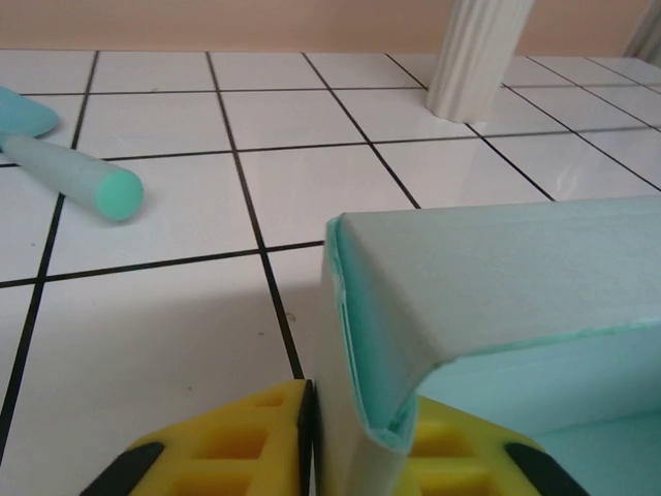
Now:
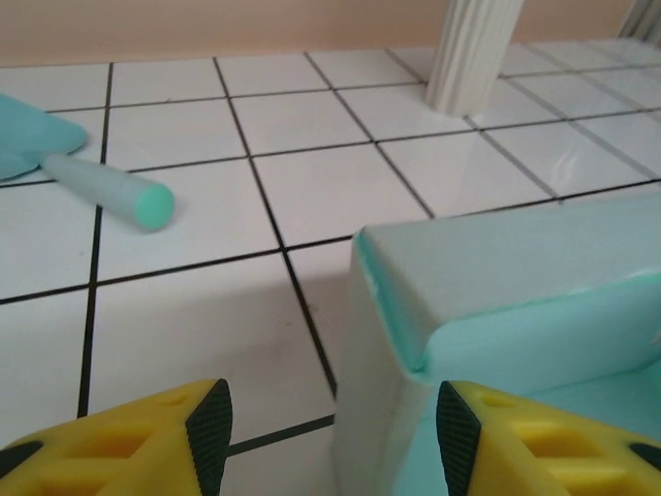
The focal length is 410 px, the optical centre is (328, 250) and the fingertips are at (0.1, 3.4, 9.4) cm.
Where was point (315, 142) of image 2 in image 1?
[306, 140]
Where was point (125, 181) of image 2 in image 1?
[87, 165]
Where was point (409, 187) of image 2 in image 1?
[405, 191]
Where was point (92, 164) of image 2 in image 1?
[57, 148]
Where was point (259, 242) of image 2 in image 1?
[237, 241]
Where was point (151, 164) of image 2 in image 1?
[127, 154]
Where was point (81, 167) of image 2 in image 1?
[43, 150]
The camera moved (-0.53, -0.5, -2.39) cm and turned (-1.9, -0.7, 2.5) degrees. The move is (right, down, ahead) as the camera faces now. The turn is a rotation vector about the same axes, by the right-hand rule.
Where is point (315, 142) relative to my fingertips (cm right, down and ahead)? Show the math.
Same point in image 1: (306, 140)
Lens distortion: small
Without the rotation = (306, 140) rotated by (1.9, 0.7, -2.5) degrees = (306, 126)
Parallax in y = 126 - 142 = -16 px
Pixels from centre = 126 - 250 = -124 px
Depth = (focal length * move down - pixels from centre * move ahead) / parallax = (410 * (-0.5) - (-124) * (-2.39)) / (-16) = (-205 - 296.36) / (-16) = -501.36 / (-16) = 31.3 cm
Right of the camera = (x - centre x) * depth / focal length = (315 - 328) * 31.3 / 410 = -1.0 cm
Down from the camera = (y - centre y) * depth / focal length = (142 - 250) * 31.3 / 410 = -8.2 cm
From the fingertips = (right, down, depth) - fingertips = (-1.0, -8.2, 31.3) - (0.1, 3.4, 9.4) = (-1.1, -11.6, 21.9) cm
Is that point where the fingertips would close? no
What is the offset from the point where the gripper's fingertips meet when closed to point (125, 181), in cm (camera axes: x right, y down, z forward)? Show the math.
Same point in image 1: (87, 165)
Lens distortion: small
Without the rotation = (87, 165) rotated by (1.9, 0.7, -2.5) degrees = (88, 162)
Parallax in x = 88 - 125 = -37 px
Pixels from centre = 88 - 328 = -240 px
Depth = (focal length * move right - pixels from centre * move ahead) / parallax = (410 * (-0.53) - (-240) * (-2.39)) / (-37) = (-217.3 - 573.6) / (-37) = -790.9 / (-37) = 21.4 cm
Right of the camera = (x - centre x) * depth / focal length = (125 - 328) * 21.4 / 410 = -10.6 cm
Down from the camera = (y - centre y) * depth / focal length = (181 - 250) * 21.4 / 410 = -3.6 cm
From the fingertips = (right, down, depth) - fingertips = (-10.6, -3.6, 21.4) - (0.1, 3.4, 9.4) = (-10.7, -7.0, 12.0) cm
Is that point where the fingertips would close? no
